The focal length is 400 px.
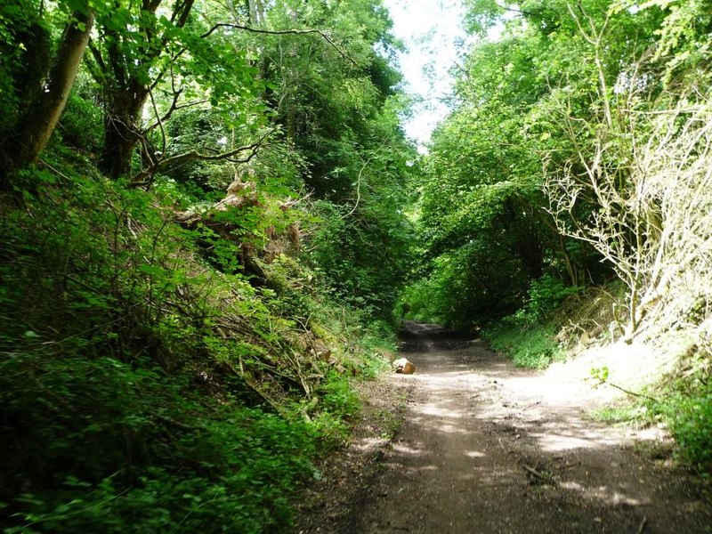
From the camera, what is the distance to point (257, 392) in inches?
247

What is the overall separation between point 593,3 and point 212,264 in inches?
554

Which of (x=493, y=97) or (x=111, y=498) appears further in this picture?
(x=493, y=97)

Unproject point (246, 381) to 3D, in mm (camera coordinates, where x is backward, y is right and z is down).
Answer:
(-6309, -1717, 1787)

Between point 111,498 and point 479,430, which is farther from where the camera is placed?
point 479,430

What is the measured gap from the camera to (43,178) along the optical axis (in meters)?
5.15

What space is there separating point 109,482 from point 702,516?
5.06 meters

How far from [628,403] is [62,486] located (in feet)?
25.3

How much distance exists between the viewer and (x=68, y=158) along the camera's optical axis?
7.58 metres

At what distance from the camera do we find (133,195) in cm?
533

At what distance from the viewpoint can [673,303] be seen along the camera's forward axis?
7.55 metres

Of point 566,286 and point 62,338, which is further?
point 566,286

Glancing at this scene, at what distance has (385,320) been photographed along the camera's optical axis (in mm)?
19031

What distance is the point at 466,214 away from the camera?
53.2 ft

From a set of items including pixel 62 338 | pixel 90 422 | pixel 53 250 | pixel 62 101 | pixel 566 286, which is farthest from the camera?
pixel 566 286

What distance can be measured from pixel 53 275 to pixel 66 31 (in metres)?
4.09

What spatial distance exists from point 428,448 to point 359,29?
14.5m

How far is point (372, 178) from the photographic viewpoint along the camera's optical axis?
18.6 metres

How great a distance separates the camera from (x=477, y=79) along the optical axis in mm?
16891

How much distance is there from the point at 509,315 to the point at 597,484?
627 inches

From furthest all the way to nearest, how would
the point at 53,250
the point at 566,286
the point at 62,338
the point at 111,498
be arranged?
1. the point at 566,286
2. the point at 53,250
3. the point at 62,338
4. the point at 111,498

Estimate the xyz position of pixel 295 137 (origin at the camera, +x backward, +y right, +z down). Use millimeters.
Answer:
(-17359, -2582, -5567)

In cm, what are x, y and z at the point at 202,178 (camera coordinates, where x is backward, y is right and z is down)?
(-1362, -518, -299)
